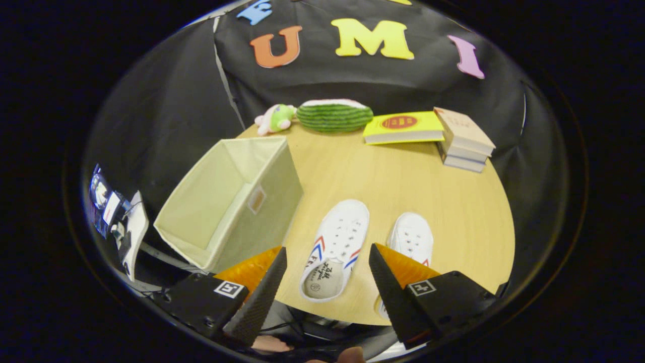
> Locate the yellow book and estimate the distance from the camera (cm).
<403, 128>, 44.8 cm
> Is the point at <359, 202> out past 14 cm from the camera?
yes
> What's the range from the camera to the point at <235, 253>?
17.9 cm
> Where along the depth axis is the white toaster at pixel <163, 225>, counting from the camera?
no white toaster in this image
> What distance is the green striped plush from the camera at?
51.6 cm
> Where in the image can you see the round wooden table?
<453, 202>
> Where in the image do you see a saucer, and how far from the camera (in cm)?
not found
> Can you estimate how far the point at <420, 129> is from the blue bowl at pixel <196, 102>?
not in the image
